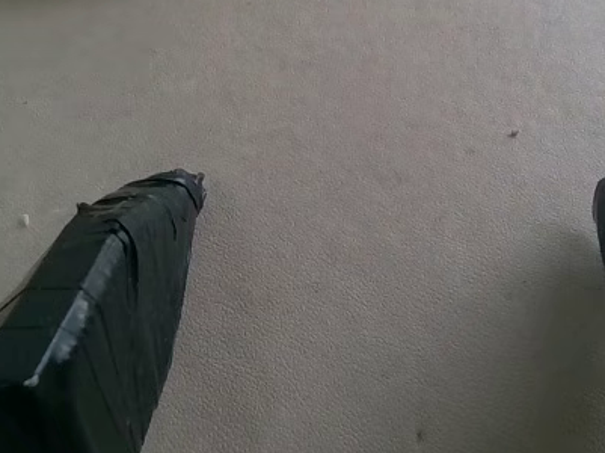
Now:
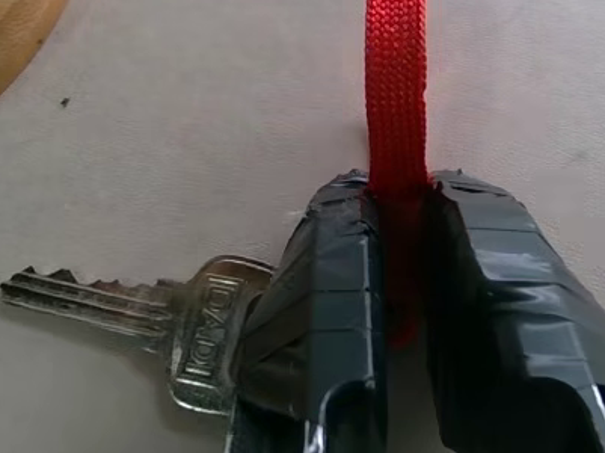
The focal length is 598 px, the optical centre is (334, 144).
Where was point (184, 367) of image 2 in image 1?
moved
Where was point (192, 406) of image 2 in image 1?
moved
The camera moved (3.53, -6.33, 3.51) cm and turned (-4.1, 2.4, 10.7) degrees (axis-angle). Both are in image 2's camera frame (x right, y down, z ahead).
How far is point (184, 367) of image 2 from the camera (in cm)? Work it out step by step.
Same point in image 1: it moved, so can't triangulate
Depth by eye ≈ 9.1 cm
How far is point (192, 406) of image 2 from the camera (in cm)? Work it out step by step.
Same point in image 1: it moved, so can't triangulate
Depth by eye ≈ 8.8 cm
